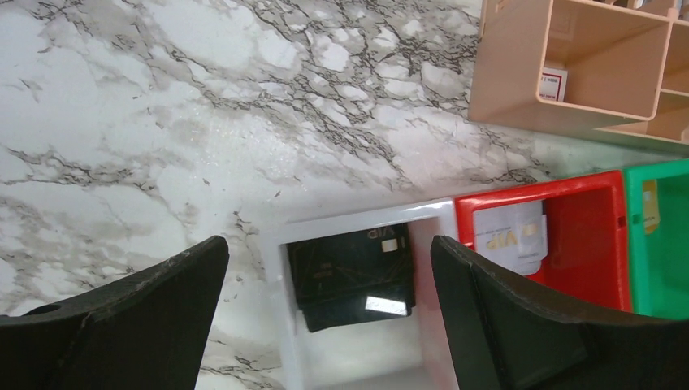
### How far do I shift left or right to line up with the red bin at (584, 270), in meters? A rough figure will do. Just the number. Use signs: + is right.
0.19

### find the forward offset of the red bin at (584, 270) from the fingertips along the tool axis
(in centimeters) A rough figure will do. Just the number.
5

